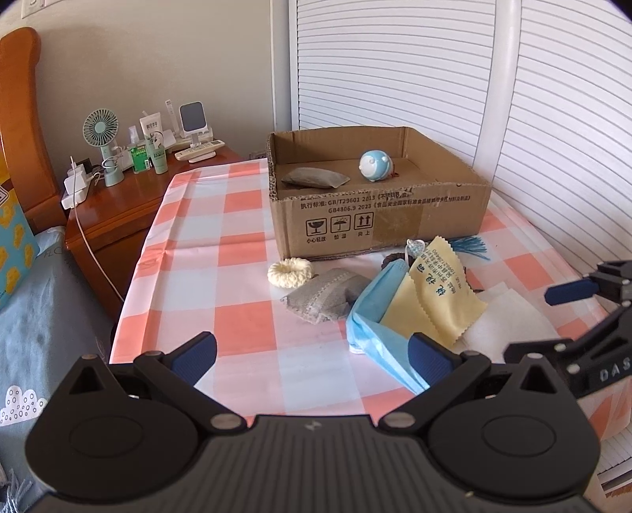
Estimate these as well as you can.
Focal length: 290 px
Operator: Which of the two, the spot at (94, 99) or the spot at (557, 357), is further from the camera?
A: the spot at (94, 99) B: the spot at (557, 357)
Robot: A
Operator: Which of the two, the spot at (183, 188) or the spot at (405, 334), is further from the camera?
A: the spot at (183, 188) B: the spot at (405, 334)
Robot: A
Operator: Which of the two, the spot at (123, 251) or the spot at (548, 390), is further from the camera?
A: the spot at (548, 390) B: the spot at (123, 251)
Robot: B
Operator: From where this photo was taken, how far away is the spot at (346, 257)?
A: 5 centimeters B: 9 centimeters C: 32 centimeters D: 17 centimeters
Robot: C
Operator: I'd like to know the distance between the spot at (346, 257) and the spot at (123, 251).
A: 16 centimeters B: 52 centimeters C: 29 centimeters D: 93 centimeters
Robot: B
